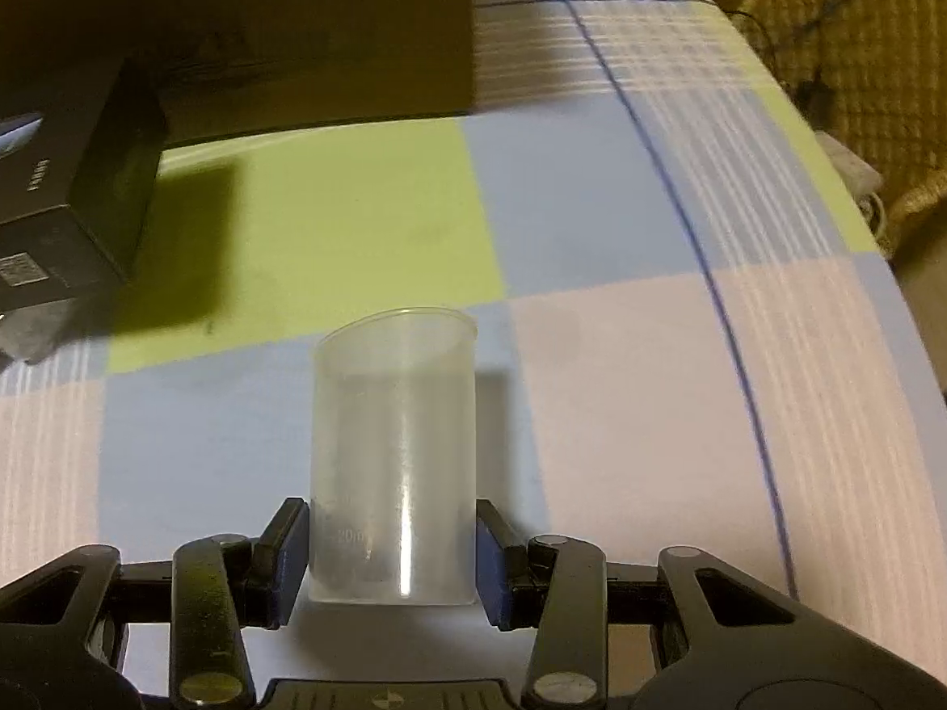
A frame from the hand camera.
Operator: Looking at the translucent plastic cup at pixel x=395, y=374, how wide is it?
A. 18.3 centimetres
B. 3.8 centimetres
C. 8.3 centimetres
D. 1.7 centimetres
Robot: B
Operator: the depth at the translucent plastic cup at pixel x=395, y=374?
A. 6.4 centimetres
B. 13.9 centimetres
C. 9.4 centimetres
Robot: B
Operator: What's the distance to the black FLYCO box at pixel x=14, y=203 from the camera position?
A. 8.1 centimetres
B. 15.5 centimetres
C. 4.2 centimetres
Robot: B
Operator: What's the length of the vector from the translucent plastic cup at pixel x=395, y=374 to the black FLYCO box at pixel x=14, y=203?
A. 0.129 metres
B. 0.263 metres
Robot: A
